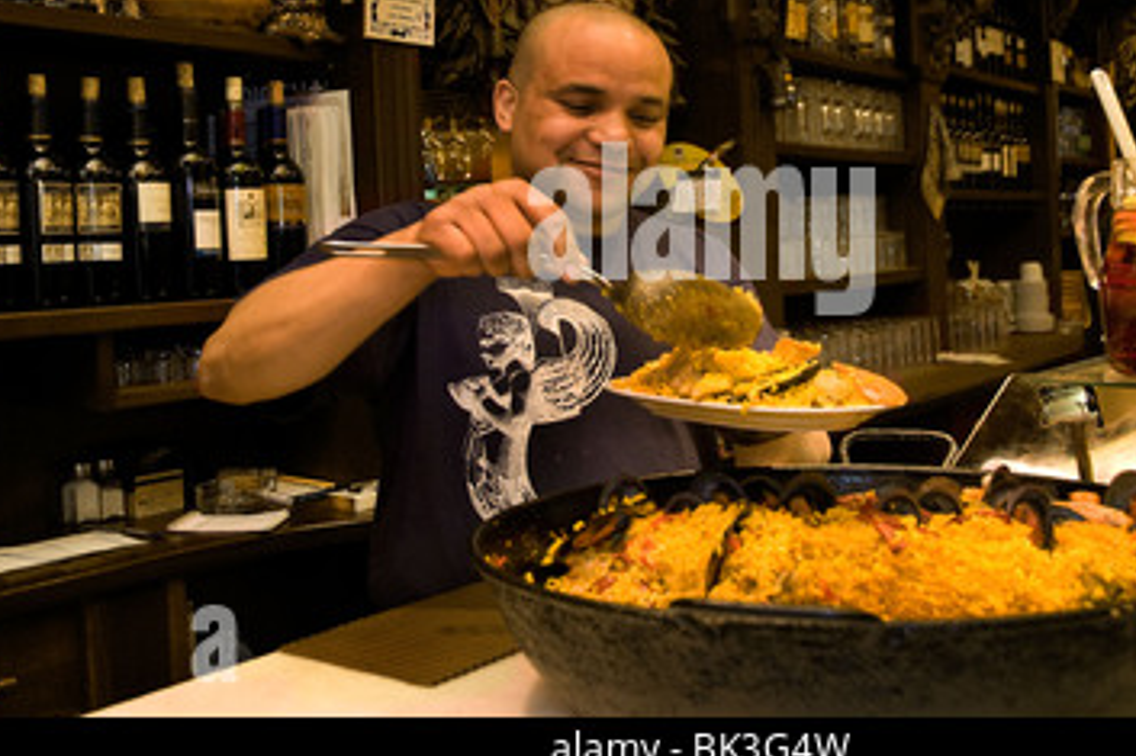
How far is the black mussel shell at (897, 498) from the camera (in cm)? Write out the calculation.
Edge pixels: (878, 500), (918, 500)
Physical size: about 3.7 cm
Size in pixels = 918 - 878 = 40 px
Focal length: about 1190 px
Distance = focal length * physical size / size in pixels = 1190 * 3.7 / 40 = 110.1 cm
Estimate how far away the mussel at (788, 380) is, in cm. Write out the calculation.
Edge pixels: (752, 396), (823, 365)
Physical size: about 8.2 cm
Size in pixels = sqrt((823 - 752)^2 + (396 - 365)^2) = 77 px
Distance = focal length * physical size / size in pixels = 1190 * 8.2 / 77 = 126.7 cm
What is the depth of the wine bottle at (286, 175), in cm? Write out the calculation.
Edge pixels: (279, 80), (289, 264)
Physical size: about 38.7 cm
Size in pixels = sqrt((289 - 279)^2 + (264 - 80)^2) = 184 px
Distance = focal length * physical size / size in pixels = 1190 * 38.7 / 184 = 250.3 cm
